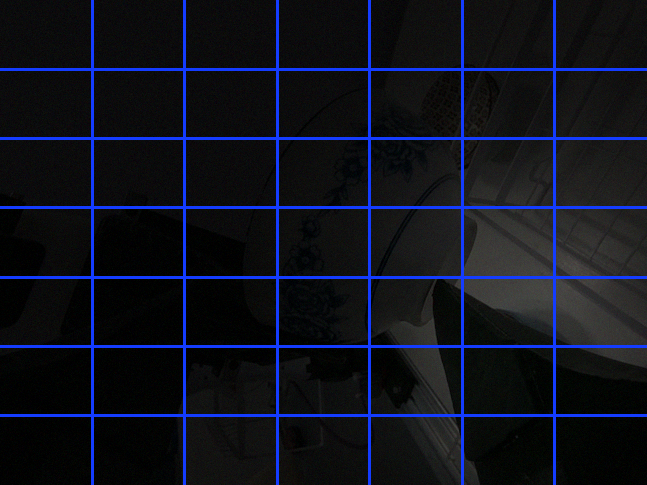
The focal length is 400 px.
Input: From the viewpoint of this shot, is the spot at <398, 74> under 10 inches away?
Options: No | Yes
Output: No
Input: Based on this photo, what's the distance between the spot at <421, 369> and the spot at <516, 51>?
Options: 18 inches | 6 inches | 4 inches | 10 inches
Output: 18 inches
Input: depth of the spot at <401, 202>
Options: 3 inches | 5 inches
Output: 5 inches
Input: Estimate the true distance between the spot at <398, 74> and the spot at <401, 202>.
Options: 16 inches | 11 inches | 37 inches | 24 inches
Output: 24 inches
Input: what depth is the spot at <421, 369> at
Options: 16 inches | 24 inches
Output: 24 inches
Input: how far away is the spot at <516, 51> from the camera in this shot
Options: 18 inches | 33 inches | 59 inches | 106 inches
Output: 18 inches
